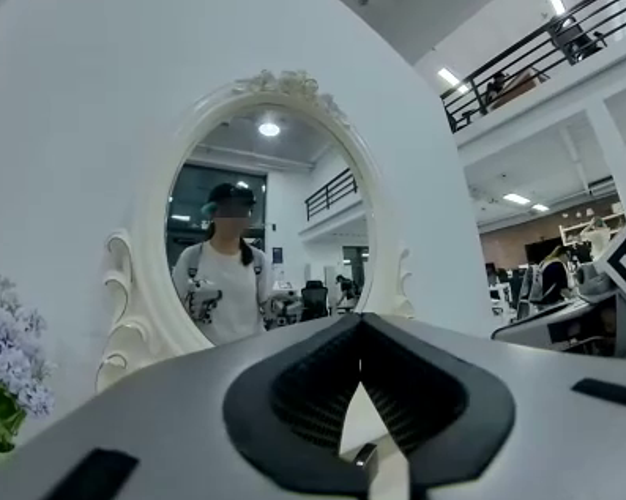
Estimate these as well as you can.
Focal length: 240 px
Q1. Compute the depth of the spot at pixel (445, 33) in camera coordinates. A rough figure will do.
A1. approx. 249cm

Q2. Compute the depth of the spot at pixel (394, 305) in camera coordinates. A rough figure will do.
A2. approx. 54cm

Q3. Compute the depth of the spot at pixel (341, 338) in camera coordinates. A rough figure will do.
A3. approx. 10cm

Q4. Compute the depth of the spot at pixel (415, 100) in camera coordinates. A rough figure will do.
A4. approx. 85cm

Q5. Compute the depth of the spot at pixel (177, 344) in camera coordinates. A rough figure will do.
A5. approx. 35cm

